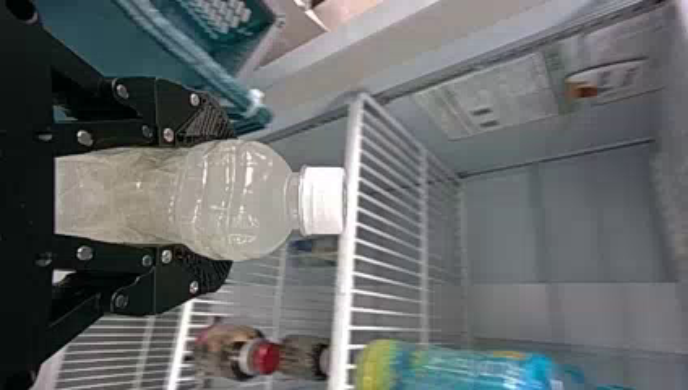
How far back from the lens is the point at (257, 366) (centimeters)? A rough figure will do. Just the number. 43
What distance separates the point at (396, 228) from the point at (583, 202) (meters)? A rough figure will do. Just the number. 0.32
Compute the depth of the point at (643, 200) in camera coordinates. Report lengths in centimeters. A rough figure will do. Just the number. 50
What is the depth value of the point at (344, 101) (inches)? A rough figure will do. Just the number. 17
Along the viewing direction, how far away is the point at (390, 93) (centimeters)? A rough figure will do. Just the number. 42
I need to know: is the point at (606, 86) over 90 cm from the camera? no
